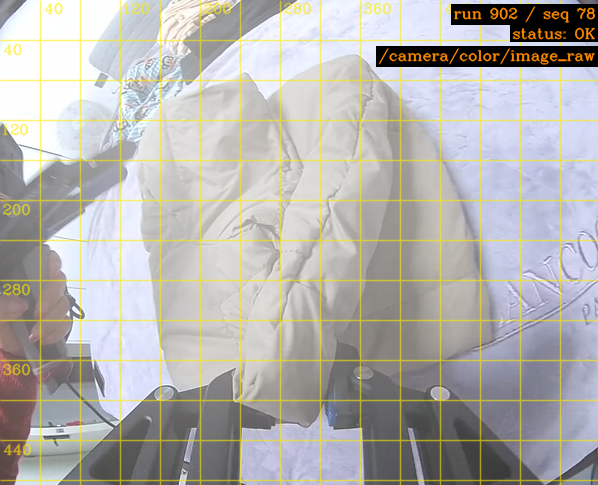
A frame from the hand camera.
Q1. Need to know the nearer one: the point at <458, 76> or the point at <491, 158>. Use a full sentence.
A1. Depth-wise, of the point at <458, 76> and the point at <491, 158>, the nearer is the point at <491, 158>.

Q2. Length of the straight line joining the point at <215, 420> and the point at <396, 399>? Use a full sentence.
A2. The distance from the point at <215, 420> to the point at <396, 399> is 5.3 cm.

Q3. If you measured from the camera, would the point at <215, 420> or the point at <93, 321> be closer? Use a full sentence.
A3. Of the two, the point at <215, 420> and the point at <93, 321>, the one nearest the camera is the point at <215, 420>.

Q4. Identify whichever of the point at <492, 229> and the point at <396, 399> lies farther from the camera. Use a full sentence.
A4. When the point at <492, 229> and the point at <396, 399> are compared by camera distance, the farther is the point at <492, 229>.

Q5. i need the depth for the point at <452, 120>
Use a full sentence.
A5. The point at <452, 120> appears at a camera distance of 17.8 cm.

